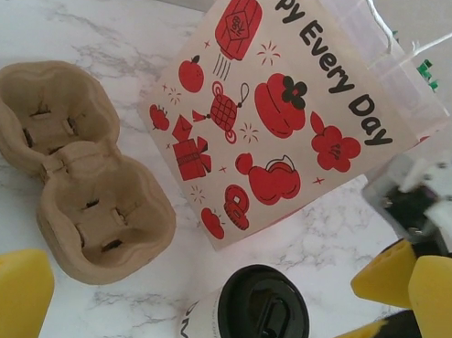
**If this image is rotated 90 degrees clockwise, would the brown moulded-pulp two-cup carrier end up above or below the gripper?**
Above

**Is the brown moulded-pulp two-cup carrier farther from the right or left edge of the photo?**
Right

